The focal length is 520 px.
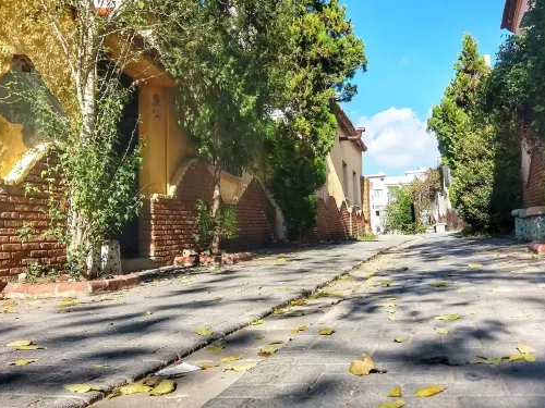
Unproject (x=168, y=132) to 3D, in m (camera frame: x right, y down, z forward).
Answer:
(-1.90, -1.32, 9.53)

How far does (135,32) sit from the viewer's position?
22.0 feet

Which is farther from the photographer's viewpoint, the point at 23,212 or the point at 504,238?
the point at 504,238

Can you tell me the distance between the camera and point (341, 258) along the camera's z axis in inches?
394

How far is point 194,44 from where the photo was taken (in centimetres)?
806

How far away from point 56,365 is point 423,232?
41513 mm

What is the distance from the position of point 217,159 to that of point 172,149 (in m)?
0.85

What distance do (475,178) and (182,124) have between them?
10.2m

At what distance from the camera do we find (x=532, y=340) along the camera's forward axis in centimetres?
286

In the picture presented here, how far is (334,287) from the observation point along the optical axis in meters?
6.14

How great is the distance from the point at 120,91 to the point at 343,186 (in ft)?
63.2

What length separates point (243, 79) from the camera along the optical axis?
28.9 ft

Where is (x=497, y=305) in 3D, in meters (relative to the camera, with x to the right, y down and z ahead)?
(1.77, 0.80, 3.99)

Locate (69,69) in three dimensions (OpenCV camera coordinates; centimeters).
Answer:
(-265, -177, 684)

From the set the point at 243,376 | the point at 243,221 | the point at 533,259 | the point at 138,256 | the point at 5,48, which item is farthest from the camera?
the point at 243,221

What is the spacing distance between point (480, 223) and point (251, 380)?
1543 centimetres

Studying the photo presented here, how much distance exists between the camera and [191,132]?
9.31m

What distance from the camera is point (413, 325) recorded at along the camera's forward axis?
3504mm

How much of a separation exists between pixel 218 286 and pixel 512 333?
12.4 feet

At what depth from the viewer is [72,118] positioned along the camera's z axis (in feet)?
21.2

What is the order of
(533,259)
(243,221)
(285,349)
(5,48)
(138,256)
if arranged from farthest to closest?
(243,221) > (138,256) > (533,259) > (5,48) > (285,349)

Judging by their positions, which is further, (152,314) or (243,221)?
(243,221)

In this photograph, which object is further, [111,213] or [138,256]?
[138,256]
